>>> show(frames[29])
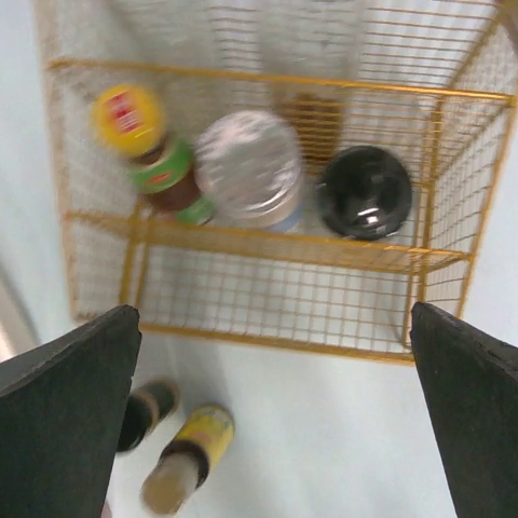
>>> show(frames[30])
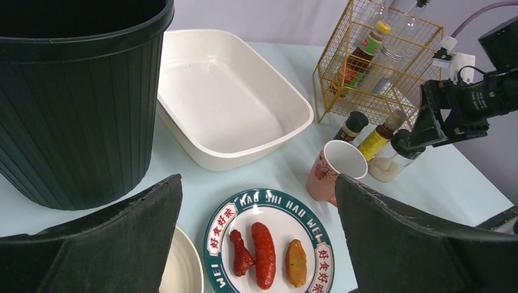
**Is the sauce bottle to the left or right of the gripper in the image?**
right

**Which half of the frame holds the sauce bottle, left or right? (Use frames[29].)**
left

